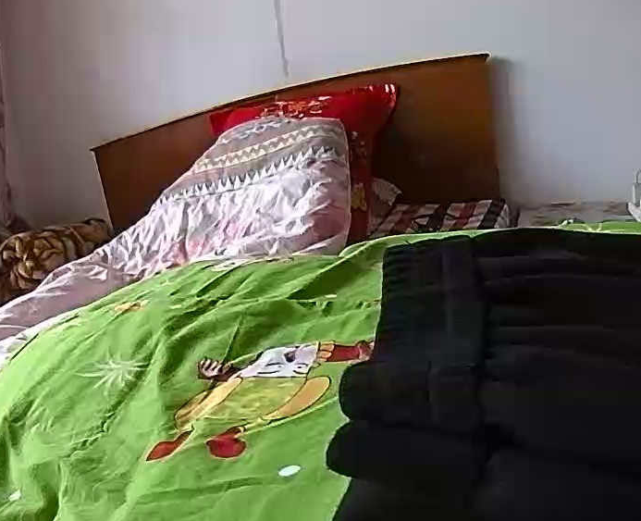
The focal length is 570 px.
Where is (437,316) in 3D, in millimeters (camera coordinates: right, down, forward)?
(45, 22, 217)

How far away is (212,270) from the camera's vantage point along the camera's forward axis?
62.0 cm

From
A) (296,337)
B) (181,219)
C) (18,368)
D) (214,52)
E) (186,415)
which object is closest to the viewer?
(186,415)

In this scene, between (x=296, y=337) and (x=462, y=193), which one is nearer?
(x=296, y=337)

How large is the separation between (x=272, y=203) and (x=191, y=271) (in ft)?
2.463

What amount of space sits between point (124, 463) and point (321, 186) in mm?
1076

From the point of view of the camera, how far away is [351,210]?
1.457 metres

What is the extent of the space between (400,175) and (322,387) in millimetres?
1490

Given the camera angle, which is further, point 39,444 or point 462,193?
point 462,193

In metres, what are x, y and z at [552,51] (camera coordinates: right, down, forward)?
(0.648, -0.659, 1.550)

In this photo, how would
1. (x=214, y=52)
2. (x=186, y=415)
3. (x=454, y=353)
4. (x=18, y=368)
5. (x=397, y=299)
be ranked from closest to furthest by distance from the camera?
(x=454, y=353)
(x=397, y=299)
(x=186, y=415)
(x=18, y=368)
(x=214, y=52)

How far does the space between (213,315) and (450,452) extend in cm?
35.5

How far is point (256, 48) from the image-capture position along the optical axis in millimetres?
1861

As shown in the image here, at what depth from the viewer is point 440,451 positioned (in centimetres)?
15.5

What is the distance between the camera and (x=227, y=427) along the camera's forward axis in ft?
1.055

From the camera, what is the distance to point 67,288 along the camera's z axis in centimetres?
130.8

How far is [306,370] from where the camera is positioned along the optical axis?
1.216 feet

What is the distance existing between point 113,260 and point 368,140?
78.6 cm

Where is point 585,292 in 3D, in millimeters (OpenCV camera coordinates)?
(113, 12, 227)

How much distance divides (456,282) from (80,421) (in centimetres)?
29.2

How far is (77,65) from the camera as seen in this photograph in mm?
2100

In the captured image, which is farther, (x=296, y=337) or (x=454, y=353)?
(x=296, y=337)

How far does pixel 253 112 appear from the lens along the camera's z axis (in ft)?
5.811
